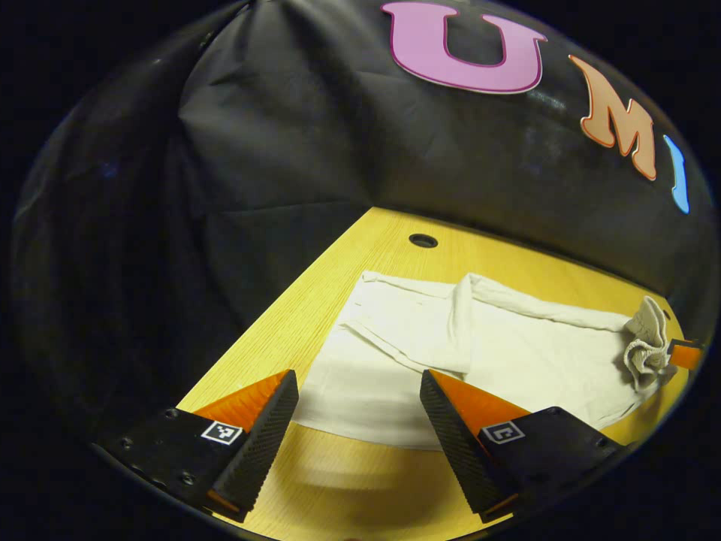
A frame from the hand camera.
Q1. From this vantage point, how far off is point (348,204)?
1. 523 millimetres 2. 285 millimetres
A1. 1

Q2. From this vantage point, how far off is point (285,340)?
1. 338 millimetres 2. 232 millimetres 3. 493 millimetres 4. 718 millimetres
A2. 2

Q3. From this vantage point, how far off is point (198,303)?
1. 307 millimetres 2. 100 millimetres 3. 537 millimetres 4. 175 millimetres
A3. 3

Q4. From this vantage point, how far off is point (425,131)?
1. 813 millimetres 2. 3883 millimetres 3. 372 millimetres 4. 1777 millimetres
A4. 3

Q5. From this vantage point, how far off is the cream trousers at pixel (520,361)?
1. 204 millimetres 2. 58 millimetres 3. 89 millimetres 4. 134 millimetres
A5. 1

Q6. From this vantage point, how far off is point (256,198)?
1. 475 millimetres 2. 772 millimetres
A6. 1

